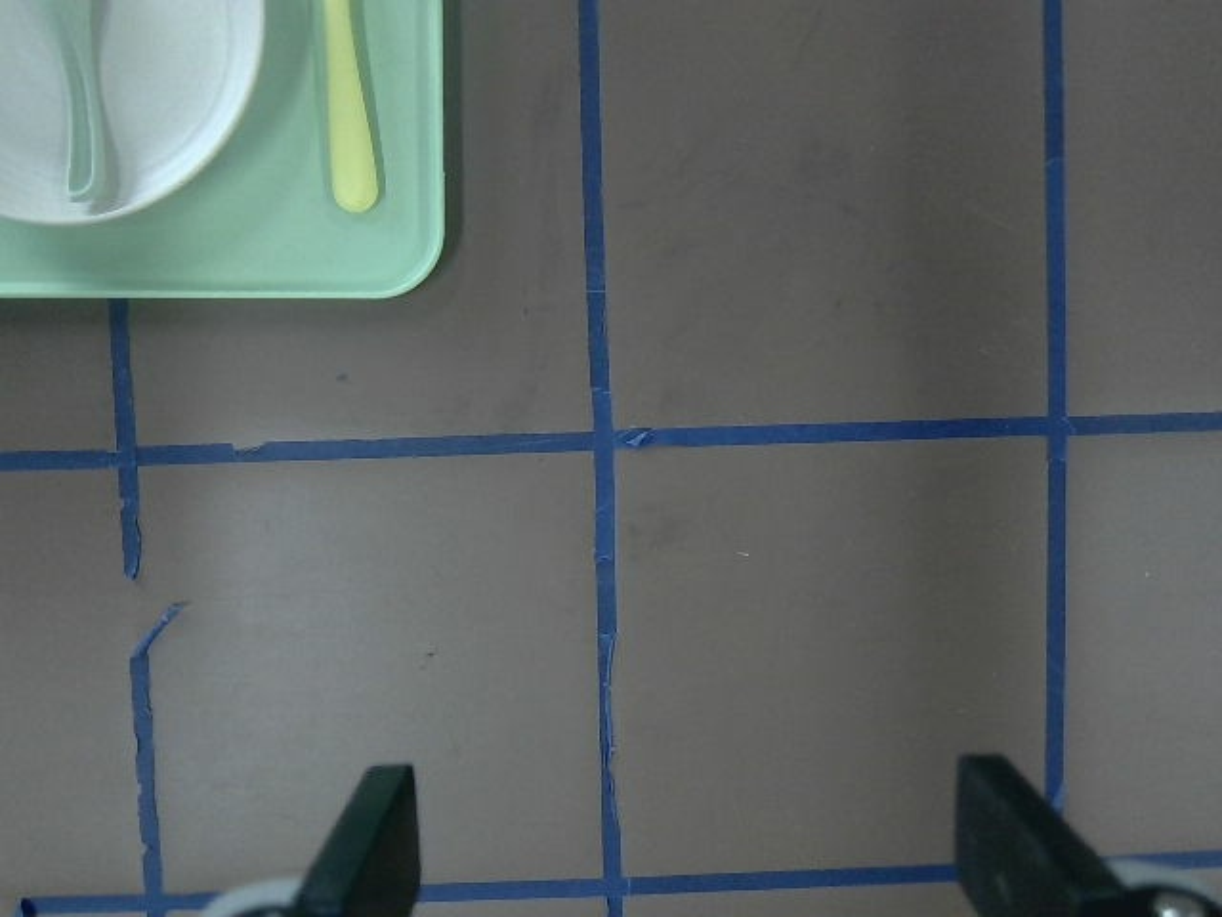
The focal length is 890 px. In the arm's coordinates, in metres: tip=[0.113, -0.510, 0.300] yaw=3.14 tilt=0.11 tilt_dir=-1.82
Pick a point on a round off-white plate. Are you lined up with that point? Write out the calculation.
Round off-white plate: pixel (176, 58)
Spot straight below the gripper: (629, 573)
Offset right in the image ≈ -0.217 m
Offset up in the image ≈ 0.265 m
Image right, in the arm's axes = (cos(yaw), sin(yaw)) = (cos(3.14), sin(3.14)) = (-1.000, 0.002)
Image up, in the arm's axes = (-sin(yaw), cos(yaw)) = (-0.002, -1.000)
Move = offset right · image right + offset up · image up = -0.217 · (-1.000, 0.002) + 0.265 · (-0.002, -1.000) = (0.216, -0.265) m
Target = tip + move = (0.113, -0.510) + (0.216, -0.265) = (0.329, -0.775) m
Length of the move = √(0.216² + (-0.265)²) = 0.342 m
Lined up (within 0.02 m)? 0.342 ≥ 0.02, so no
